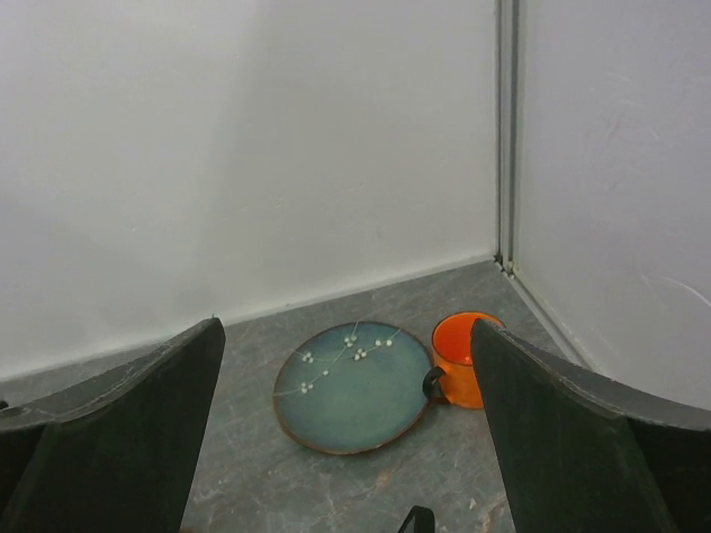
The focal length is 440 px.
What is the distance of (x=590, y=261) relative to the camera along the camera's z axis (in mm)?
548

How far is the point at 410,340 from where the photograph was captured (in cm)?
60.8

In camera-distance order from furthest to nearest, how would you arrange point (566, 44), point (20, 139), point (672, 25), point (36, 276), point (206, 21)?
point (36, 276)
point (20, 139)
point (206, 21)
point (566, 44)
point (672, 25)

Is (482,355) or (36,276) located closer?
(482,355)

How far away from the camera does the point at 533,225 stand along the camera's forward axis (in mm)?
673

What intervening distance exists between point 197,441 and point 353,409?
1.472ft

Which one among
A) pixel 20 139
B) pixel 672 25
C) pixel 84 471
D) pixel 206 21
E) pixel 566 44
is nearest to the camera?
pixel 84 471

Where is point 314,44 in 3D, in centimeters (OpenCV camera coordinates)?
(-5.3, -28.9, 57.0)

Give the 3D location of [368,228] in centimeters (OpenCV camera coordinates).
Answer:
(2.1, -6.2, 73.0)

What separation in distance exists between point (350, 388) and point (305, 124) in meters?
0.371

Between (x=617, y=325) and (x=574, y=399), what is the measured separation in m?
0.521

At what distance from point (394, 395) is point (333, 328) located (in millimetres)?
146

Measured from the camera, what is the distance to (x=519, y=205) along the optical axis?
0.705m

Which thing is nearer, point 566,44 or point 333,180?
point 566,44

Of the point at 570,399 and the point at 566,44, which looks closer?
the point at 570,399

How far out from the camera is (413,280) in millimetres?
752

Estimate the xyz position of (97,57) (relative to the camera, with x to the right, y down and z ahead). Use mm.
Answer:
(-320, -259, 538)

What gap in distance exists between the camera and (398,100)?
625 mm

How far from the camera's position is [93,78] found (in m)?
0.549

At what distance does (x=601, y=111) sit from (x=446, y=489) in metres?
0.430

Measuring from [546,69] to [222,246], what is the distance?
0.524m

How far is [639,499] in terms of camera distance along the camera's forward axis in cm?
6.4

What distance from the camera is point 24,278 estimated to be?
0.679 m
